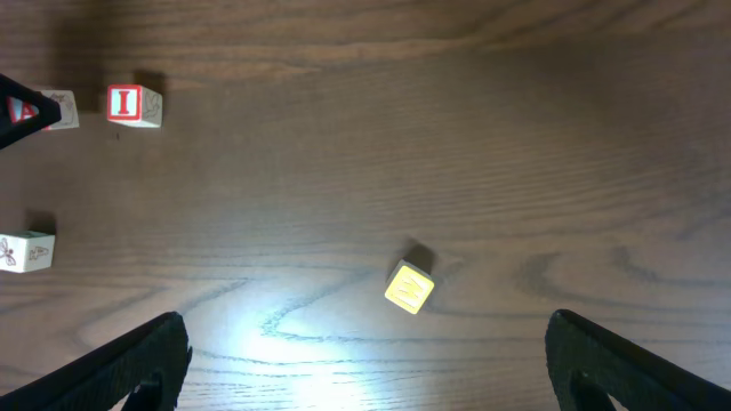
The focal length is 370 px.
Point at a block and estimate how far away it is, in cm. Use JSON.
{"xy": [133, 101], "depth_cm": 30.7}
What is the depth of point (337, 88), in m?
0.33
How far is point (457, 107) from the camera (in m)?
0.32
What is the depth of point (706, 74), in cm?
30.9
